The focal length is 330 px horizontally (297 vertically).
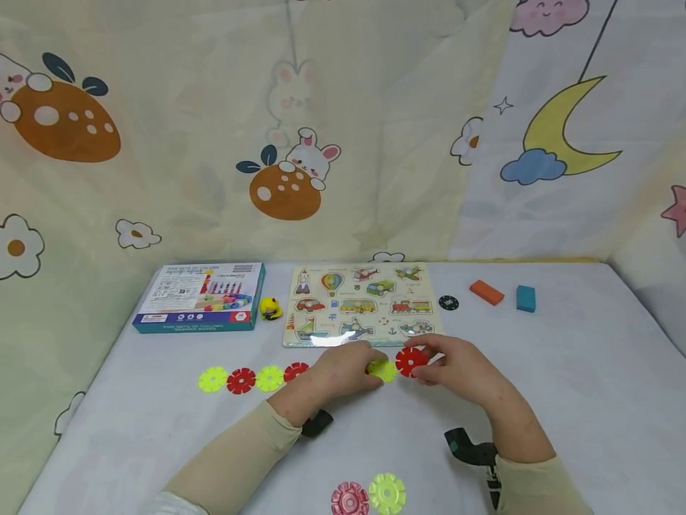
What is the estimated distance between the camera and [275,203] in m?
0.628

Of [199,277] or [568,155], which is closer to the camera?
[568,155]

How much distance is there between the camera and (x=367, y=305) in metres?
0.664

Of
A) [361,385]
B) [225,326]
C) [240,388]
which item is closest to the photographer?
[361,385]

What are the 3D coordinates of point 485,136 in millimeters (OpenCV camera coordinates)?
(231, -218, 545)

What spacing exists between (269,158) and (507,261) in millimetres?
575

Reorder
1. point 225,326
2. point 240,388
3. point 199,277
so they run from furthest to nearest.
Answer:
1. point 199,277
2. point 225,326
3. point 240,388

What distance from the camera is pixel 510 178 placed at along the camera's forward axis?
60.4cm

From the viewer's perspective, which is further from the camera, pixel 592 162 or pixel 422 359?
pixel 592 162

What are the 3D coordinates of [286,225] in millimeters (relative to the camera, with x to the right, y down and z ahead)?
(-114, -72, 670)

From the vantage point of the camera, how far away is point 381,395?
53.7cm

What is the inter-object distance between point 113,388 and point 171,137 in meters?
0.467

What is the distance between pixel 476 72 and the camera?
0.462m

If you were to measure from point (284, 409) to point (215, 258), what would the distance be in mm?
438

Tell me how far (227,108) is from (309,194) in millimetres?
198

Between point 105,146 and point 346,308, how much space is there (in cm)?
50.3

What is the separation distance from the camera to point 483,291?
2.218ft

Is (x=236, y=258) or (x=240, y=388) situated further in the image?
(x=236, y=258)

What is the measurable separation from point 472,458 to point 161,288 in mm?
622

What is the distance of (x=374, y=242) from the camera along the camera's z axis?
0.710m

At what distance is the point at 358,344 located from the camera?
53.7cm

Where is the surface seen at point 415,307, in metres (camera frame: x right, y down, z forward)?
(0.142, 0.110, 0.659)

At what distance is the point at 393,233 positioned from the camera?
0.688 meters
